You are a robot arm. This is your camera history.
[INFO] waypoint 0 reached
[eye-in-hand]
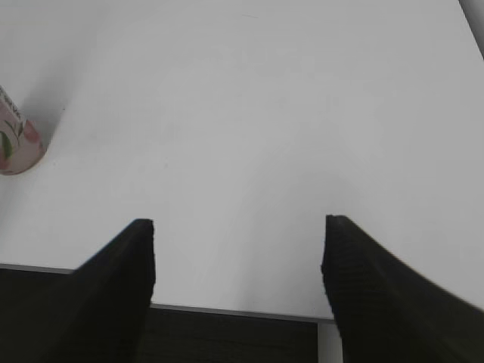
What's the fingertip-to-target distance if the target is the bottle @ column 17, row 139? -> 0.366 m
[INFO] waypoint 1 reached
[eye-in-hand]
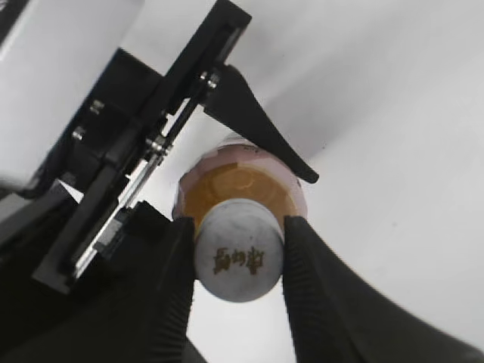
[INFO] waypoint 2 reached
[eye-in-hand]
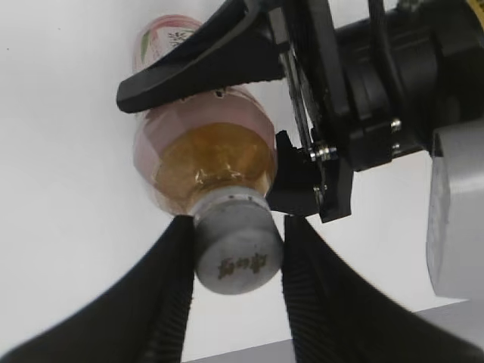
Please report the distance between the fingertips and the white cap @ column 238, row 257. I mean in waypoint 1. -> 0.007 m
